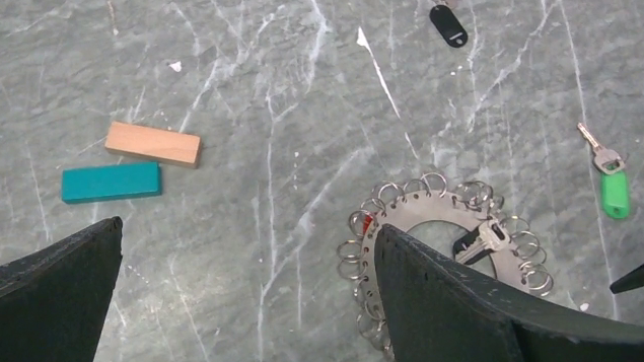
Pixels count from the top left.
Q1. Suppose the silver key at 607,158 leans over sideways onto the teal block at 99,184. Which side of the silver key at 607,158 should be propped, right or left, camera's view?
A1. left

Q2. Someone told to hand over the right one of the silver key at 607,158 and the teal block at 99,184, as seen in this photo, gives the silver key at 607,158. Was that wrong?
A2. no

